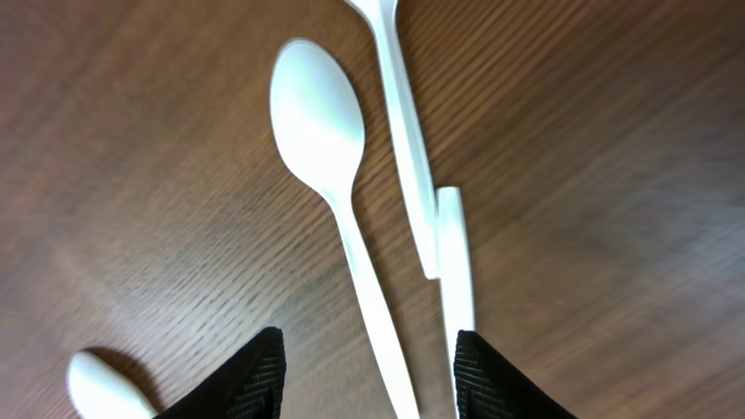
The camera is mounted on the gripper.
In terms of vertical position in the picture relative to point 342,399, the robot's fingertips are further up.
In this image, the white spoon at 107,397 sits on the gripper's left.
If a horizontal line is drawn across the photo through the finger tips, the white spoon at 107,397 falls below it.
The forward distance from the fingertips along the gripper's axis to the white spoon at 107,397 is 6.2cm.
